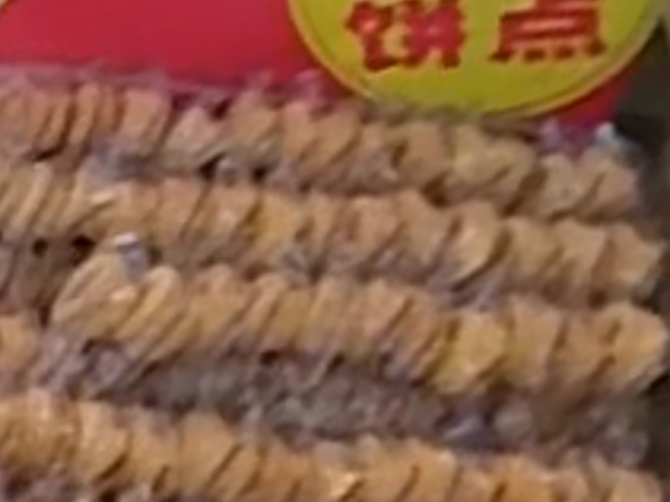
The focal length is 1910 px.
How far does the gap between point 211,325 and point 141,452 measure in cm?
5.5

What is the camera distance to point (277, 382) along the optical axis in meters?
0.72

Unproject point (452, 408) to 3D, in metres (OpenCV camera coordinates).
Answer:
(0.045, 0.060, 0.734)

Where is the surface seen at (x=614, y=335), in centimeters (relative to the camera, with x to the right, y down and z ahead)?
(10.5, 3.2, 73.4)

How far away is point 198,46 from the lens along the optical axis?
2.780 feet

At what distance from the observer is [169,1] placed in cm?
83.0

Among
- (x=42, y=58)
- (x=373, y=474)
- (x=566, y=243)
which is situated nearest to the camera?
(x=373, y=474)

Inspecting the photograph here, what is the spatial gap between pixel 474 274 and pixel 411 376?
0.05m

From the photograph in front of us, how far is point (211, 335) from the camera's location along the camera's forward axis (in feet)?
2.33

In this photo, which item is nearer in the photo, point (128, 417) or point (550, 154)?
point (128, 417)

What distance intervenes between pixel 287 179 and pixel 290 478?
0.15 meters

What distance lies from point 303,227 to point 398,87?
130 mm

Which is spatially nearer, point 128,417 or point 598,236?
point 128,417

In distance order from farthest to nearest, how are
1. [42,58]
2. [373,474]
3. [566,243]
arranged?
1. [42,58]
2. [566,243]
3. [373,474]

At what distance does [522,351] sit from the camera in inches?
28.30

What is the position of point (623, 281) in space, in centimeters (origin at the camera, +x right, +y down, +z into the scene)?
(11.4, 1.2, 76.5)

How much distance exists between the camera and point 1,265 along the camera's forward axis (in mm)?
764

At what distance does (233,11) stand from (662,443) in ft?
0.86

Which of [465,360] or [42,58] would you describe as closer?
[465,360]

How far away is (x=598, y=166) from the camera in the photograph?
816 millimetres

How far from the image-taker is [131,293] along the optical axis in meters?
0.71

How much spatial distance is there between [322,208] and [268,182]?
2.9cm

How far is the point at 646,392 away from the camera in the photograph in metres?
0.73
